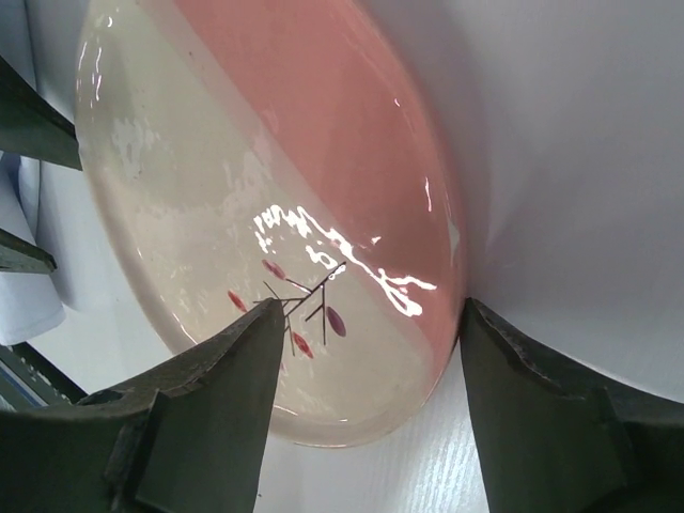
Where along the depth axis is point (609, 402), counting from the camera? 6.8 centimetres.
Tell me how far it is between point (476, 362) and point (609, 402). 5.4 centimetres.
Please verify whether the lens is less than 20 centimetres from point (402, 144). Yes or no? Yes.
